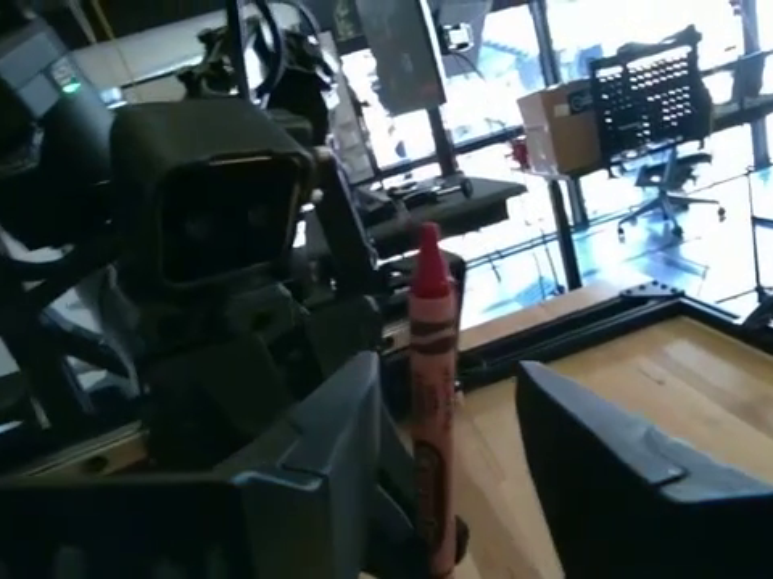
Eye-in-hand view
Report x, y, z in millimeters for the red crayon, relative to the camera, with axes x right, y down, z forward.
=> (3, 2, 93)
